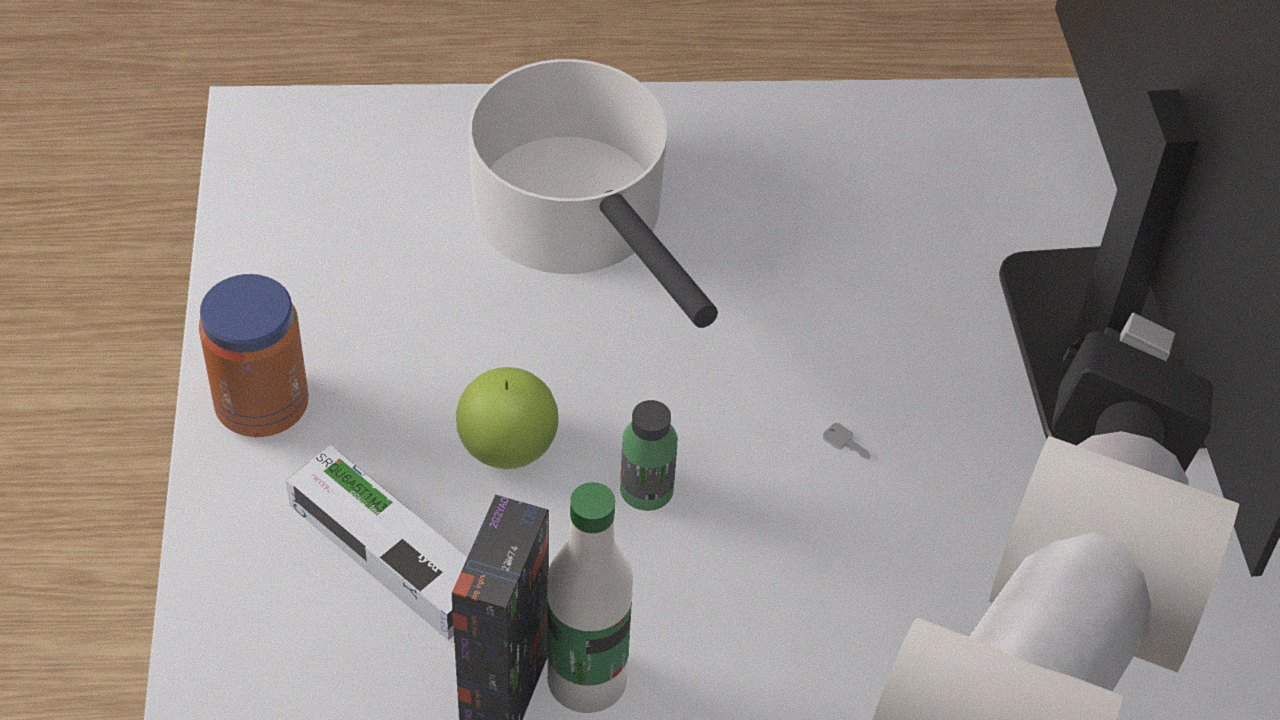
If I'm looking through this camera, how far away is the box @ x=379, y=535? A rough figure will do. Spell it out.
One hundred sixty-five centimetres.

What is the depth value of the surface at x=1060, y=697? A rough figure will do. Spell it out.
One hundred seven centimetres.

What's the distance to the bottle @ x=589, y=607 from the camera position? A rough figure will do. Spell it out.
One hundred forty-nine centimetres.

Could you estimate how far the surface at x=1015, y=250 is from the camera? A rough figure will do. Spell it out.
One hundred ninety-one centimetres.

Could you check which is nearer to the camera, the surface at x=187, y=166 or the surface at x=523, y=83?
The surface at x=523, y=83.

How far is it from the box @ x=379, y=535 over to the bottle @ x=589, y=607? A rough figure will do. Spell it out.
Twenty-three centimetres.

